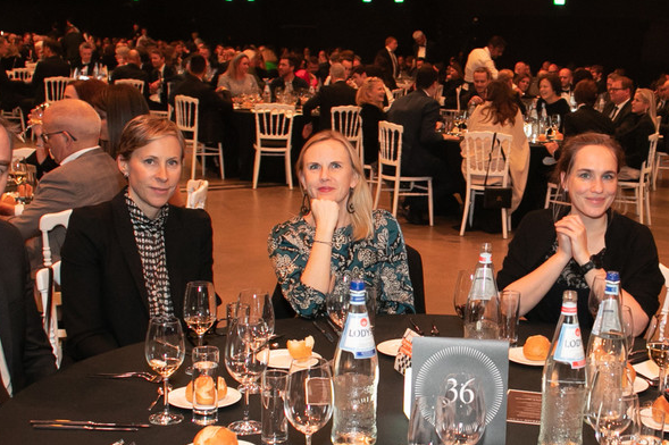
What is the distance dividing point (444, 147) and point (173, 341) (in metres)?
6.51

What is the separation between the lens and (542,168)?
27.6 ft

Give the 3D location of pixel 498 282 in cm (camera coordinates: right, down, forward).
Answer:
(59, 22, 333)

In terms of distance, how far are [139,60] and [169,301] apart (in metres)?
11.1

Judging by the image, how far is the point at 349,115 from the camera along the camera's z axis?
957cm

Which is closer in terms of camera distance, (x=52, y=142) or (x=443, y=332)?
(x=443, y=332)

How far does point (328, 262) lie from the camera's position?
3.12 meters

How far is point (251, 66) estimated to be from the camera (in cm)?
1363

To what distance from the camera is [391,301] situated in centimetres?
318

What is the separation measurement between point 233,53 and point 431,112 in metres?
6.64

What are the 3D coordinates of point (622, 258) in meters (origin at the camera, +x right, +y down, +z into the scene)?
(0.98, 0.12, 3.06)

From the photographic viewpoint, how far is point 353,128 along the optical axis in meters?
9.67

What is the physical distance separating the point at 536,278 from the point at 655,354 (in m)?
0.82

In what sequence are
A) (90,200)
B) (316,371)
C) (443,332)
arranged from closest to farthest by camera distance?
(316,371)
(443,332)
(90,200)

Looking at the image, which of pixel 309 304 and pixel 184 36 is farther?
pixel 184 36

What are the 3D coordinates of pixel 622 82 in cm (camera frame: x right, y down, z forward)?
(292, -144, 912)

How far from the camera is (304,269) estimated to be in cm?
314

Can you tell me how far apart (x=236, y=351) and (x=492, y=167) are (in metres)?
6.10

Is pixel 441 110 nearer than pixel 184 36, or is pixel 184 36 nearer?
pixel 441 110

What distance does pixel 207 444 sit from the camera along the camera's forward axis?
6.26ft

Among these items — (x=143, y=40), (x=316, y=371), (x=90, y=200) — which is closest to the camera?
(x=316, y=371)

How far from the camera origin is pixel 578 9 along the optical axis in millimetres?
15393

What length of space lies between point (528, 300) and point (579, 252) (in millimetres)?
233
